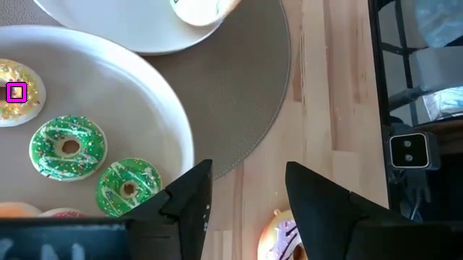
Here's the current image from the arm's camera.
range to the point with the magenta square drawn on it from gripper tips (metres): 0.179
